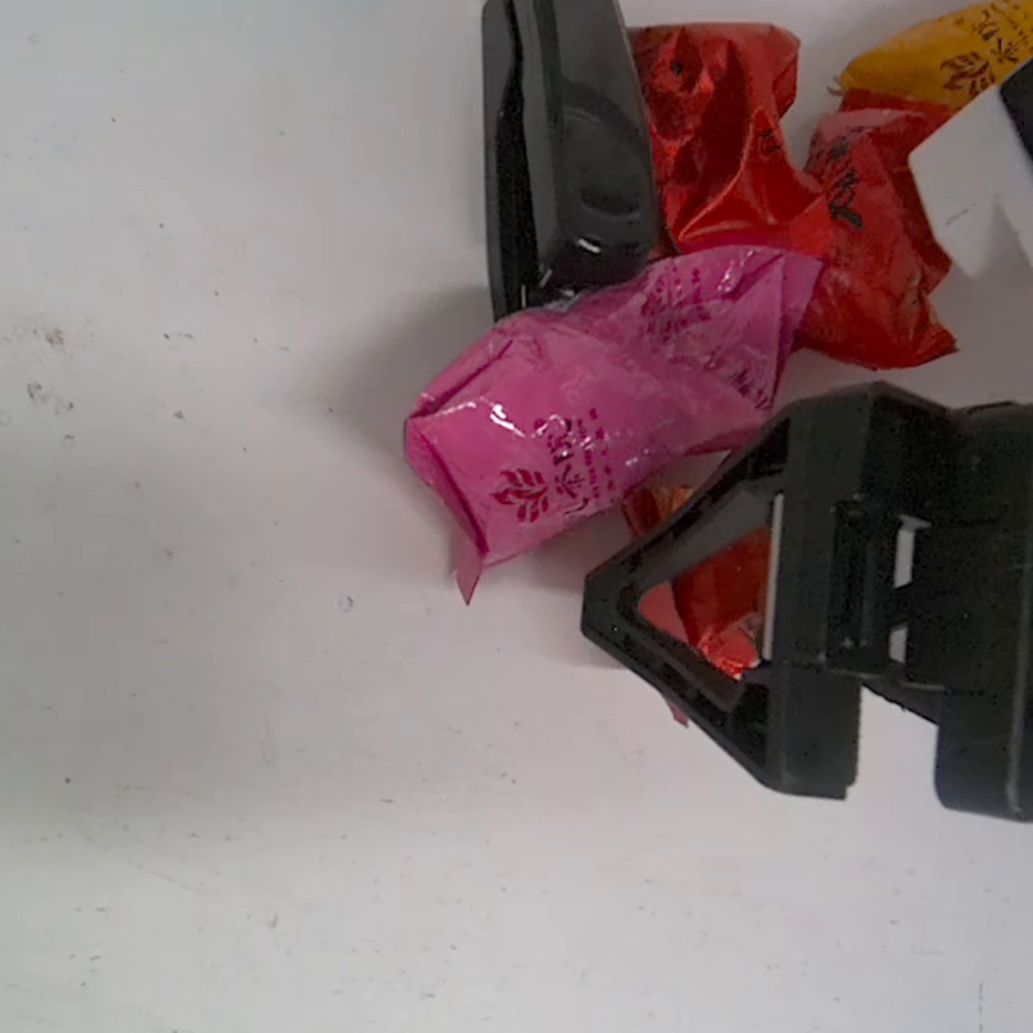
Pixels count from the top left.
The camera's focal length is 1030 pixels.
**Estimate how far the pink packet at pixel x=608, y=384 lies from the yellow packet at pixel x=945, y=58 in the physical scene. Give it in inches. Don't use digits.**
seven inches

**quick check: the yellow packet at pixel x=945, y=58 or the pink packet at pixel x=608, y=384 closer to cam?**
the pink packet

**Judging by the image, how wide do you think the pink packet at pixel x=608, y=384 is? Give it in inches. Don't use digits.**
two inches

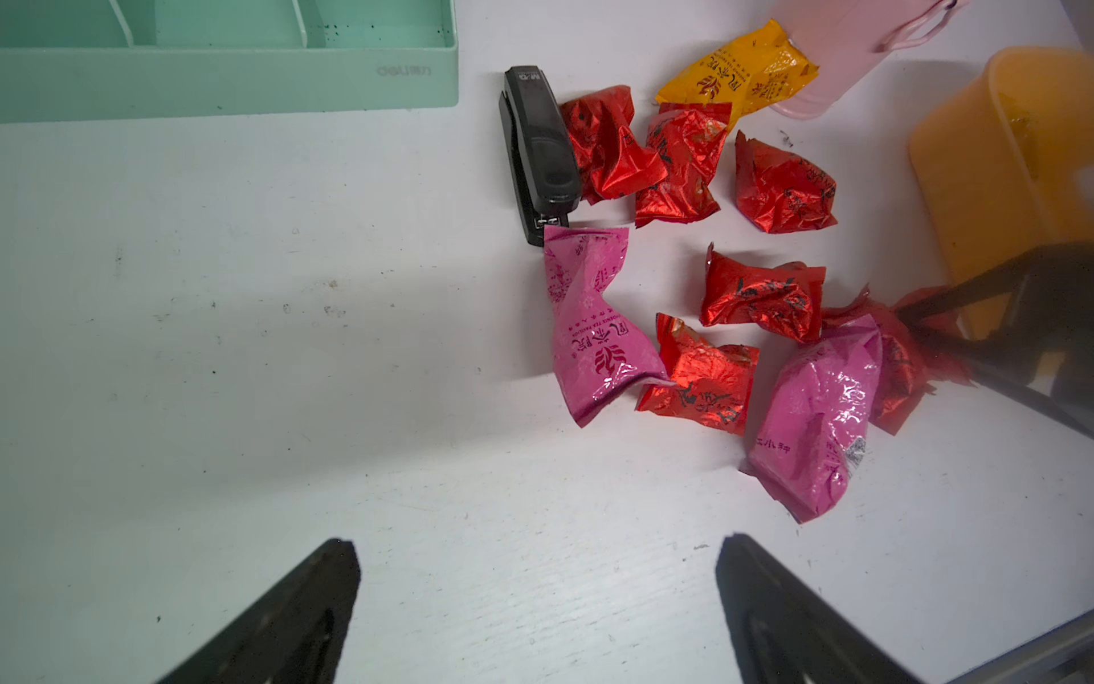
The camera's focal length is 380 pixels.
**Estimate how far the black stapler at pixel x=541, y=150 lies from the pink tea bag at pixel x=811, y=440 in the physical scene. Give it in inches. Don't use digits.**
eight inches

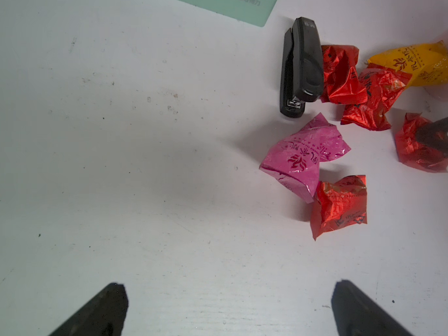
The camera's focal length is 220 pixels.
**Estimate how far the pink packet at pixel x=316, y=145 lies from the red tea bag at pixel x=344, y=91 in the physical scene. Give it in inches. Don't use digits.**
four inches

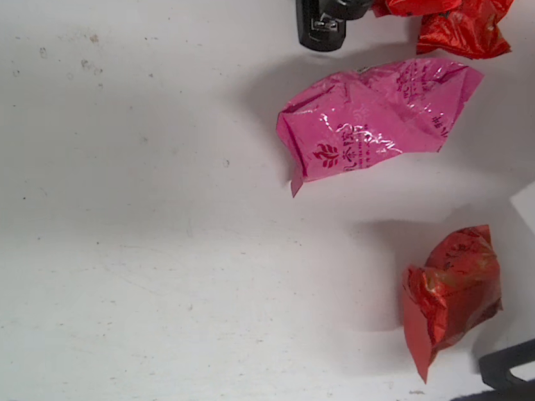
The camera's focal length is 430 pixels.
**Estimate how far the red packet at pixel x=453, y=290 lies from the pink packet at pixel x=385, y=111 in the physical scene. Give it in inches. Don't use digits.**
four inches

